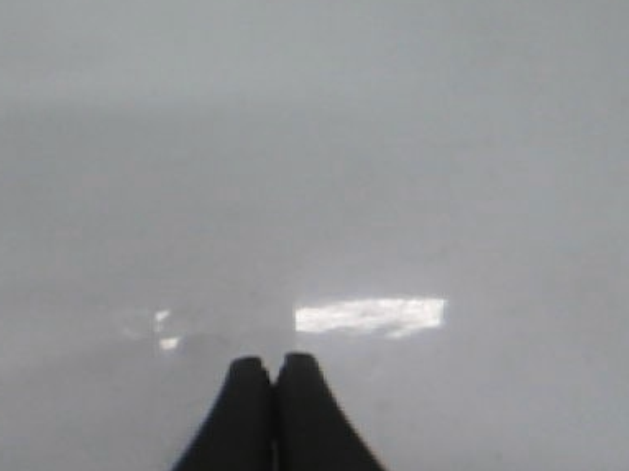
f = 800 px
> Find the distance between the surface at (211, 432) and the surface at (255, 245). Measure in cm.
8.3cm.
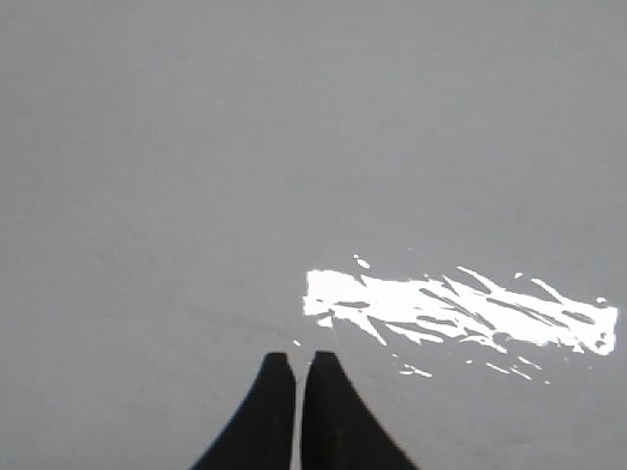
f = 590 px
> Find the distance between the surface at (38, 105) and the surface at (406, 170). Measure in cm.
15.6cm.
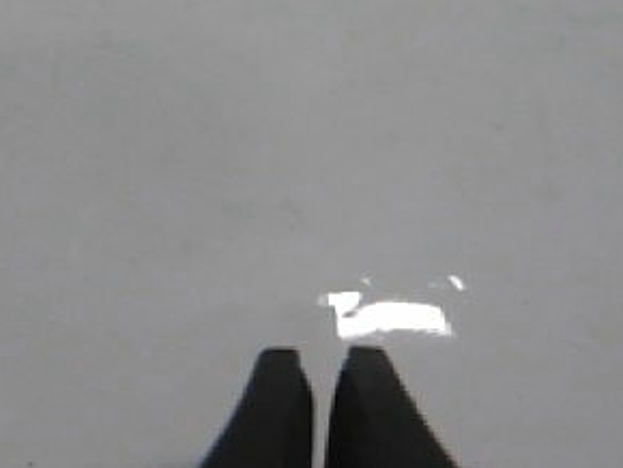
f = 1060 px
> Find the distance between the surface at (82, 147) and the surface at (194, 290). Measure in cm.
2.6cm.
